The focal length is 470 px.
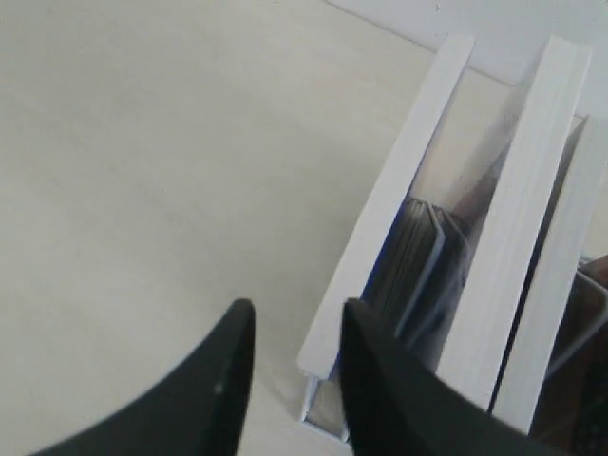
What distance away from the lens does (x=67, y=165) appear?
418mm

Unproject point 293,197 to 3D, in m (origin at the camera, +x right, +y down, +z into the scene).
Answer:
(-0.008, -0.010, 0.398)

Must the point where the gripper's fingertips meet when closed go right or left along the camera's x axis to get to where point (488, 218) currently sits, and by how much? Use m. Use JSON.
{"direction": "right", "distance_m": 0.063}

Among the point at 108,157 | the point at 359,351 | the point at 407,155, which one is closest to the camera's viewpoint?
the point at 359,351

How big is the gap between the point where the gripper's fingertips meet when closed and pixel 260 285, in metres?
0.255

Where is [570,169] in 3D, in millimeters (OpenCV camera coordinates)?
(94, -14, 166)

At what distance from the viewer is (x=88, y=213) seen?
40.0 centimetres

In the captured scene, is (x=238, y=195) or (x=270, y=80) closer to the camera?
(x=238, y=195)

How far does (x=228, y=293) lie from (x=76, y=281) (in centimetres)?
12.3

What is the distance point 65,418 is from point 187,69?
311 millimetres

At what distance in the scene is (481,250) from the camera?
0.153m

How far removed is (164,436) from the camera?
0.062 m

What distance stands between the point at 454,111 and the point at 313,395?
27.0cm

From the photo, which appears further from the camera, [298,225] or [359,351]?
[298,225]

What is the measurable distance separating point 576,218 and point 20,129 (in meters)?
0.452

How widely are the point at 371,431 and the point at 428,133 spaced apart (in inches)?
4.59

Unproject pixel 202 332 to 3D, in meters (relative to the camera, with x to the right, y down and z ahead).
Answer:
(-0.076, 0.094, 0.360)

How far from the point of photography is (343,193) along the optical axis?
397 millimetres

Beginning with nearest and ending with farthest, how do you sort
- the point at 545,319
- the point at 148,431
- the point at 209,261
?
the point at 148,431, the point at 545,319, the point at 209,261

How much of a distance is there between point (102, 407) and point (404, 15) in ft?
1.358

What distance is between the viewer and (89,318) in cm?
36.8

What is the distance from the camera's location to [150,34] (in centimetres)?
46.8

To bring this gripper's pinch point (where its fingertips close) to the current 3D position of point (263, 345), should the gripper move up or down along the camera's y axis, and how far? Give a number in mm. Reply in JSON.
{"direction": "down", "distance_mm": 71}

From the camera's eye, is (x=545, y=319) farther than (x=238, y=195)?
No

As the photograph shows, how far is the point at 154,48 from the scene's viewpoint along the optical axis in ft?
1.514

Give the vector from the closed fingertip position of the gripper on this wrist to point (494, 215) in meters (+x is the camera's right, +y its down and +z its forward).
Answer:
(0.065, -0.030, 0.037)

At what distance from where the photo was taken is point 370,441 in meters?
0.086
